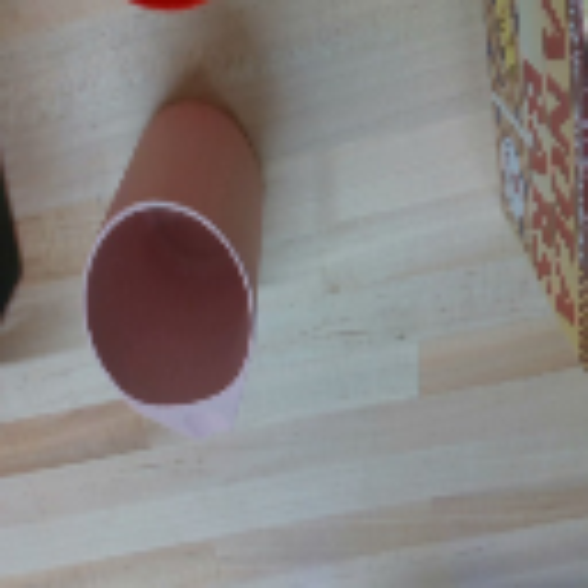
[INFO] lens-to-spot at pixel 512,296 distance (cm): 35
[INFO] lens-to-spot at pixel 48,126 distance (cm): 31
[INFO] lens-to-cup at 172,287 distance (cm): 31
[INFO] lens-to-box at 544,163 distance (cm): 25
